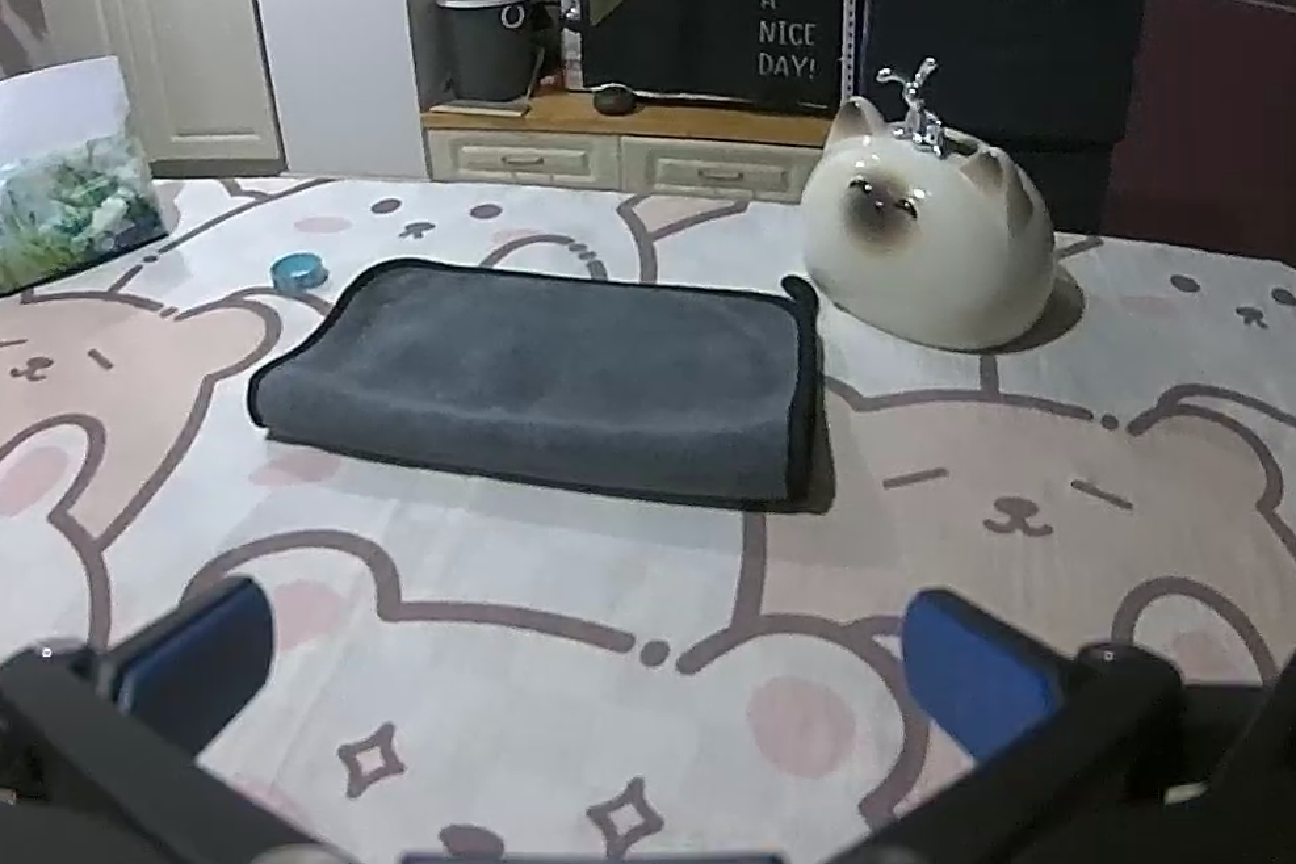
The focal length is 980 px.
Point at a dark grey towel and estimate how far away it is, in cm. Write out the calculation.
Pixel: (499, 373)
Edges: (264, 368), (818, 394)
Size in pixels = √((818 - 264)² + (394 - 368)²) = 555 px
Actual size ≈ 30.5 cm
Depth = focal length · actual size / size in pixels = 980 · 30.5 / 555 = 53.9 cm
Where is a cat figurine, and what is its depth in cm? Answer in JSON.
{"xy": [930, 238], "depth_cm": 54.1}
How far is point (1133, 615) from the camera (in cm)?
38.9
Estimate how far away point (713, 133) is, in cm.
223.1
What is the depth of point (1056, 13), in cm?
112.6
